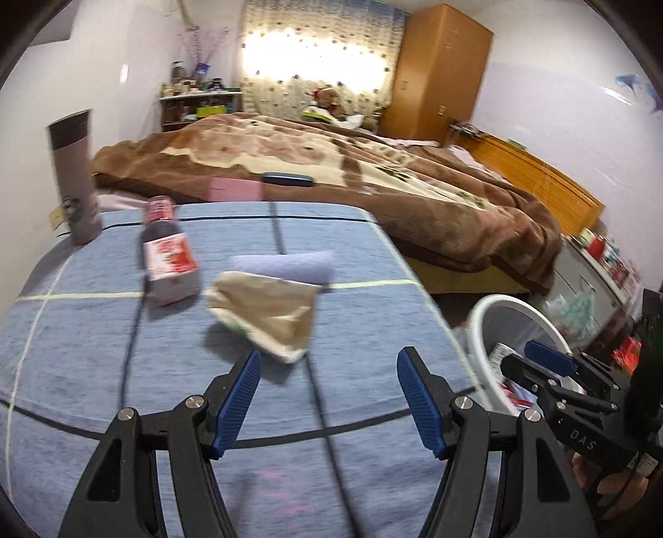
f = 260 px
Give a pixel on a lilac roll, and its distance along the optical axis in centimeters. (286,267), 24.7 centimeters
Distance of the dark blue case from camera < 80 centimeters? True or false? true
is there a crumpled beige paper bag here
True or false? true
